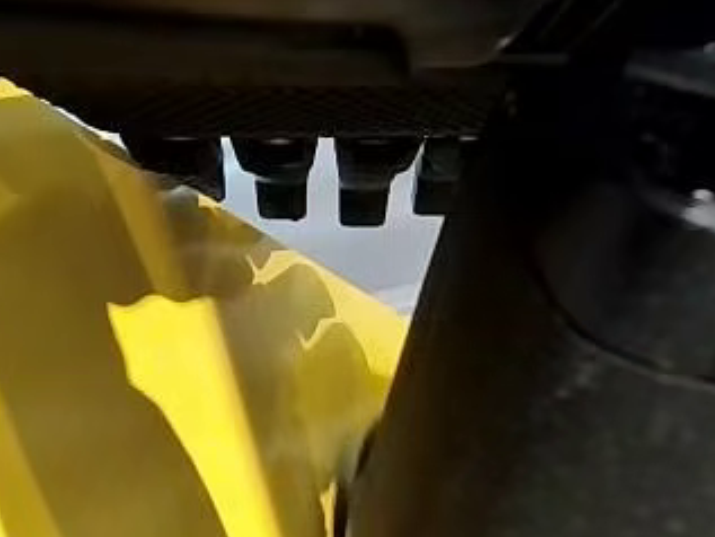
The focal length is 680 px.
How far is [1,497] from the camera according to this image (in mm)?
81

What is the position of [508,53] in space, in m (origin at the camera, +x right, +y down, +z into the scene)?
(0.013, -0.019, 0.060)

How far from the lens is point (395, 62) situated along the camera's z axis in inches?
2.39

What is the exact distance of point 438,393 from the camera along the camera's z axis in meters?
0.066

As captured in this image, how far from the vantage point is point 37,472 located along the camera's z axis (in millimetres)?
85

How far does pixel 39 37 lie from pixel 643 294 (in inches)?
2.13

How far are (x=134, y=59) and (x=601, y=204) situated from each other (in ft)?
0.136

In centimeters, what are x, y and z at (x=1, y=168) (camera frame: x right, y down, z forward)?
(-5.2, -1.4, 9.6)

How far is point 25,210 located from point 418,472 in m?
0.067

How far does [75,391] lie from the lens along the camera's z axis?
9.3cm

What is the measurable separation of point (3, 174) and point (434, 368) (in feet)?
0.227

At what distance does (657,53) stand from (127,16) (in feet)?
0.141

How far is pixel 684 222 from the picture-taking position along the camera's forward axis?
51 mm

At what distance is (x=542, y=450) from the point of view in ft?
0.198

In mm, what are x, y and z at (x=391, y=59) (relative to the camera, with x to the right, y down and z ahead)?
(3, -19, 60)

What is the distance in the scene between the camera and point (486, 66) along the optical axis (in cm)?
6.2

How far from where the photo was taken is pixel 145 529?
0.094 meters
